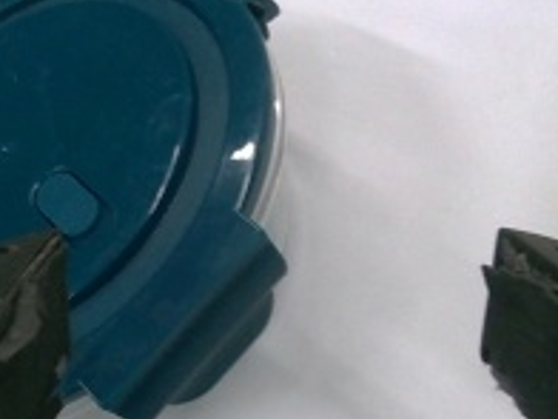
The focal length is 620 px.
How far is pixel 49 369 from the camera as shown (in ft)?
0.280

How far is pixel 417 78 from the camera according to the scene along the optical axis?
22.4cm

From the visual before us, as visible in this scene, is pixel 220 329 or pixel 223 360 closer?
pixel 220 329

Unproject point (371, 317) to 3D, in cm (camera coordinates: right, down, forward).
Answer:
(2.7, 3.3, 18.9)

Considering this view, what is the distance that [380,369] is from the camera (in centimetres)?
18.2

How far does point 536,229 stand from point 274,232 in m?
0.080

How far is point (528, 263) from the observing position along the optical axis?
9.3cm

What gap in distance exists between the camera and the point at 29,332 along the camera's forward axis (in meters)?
0.078

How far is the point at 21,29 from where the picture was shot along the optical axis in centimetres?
18.9

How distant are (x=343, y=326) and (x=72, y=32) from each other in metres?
0.120

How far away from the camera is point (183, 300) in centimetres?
12.6

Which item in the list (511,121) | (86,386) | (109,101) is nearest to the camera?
(86,386)

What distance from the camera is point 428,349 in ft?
0.592

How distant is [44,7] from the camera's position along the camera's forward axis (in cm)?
19.1

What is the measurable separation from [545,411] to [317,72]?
17.2cm

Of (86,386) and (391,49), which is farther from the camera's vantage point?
(391,49)

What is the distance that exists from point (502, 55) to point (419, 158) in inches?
1.83

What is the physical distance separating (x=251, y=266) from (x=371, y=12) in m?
0.151

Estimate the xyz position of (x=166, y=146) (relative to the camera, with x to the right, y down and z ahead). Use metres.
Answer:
(-0.027, -0.015, 0.148)

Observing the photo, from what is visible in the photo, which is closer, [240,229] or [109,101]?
[240,229]

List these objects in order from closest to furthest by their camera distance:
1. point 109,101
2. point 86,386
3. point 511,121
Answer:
point 86,386 → point 109,101 → point 511,121

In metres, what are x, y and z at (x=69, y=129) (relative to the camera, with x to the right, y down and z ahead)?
(-0.057, -0.022, 0.164)

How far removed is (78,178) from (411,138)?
0.113m
